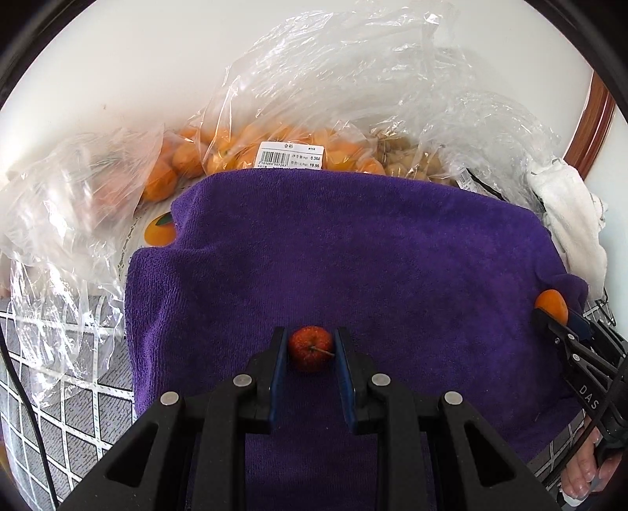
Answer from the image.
If the robot picked up the small red apple, would it need to carry it left or right to reach the orange at (160, 187)?
left

Along the camera's depth axis, is the orange at (160, 187) closer or farther than the small red apple?
farther

Is the small red apple too wide to fit in the gripper, which opens to 0.9 cm? (Y/N)
Y

For the orange at (160, 187) to reach the small red apple, which vertical direction in the image does it need to move?
down

